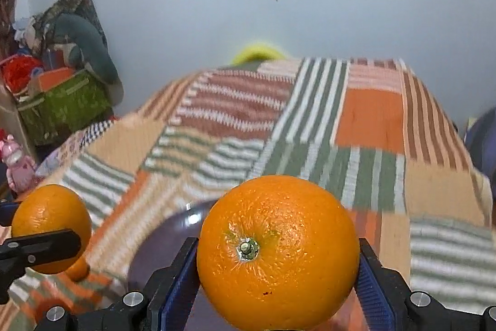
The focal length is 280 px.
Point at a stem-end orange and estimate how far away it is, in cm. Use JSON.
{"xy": [278, 256], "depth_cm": 8.6}
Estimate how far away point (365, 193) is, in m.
0.372
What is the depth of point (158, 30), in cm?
124.5
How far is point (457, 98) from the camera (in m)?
1.180
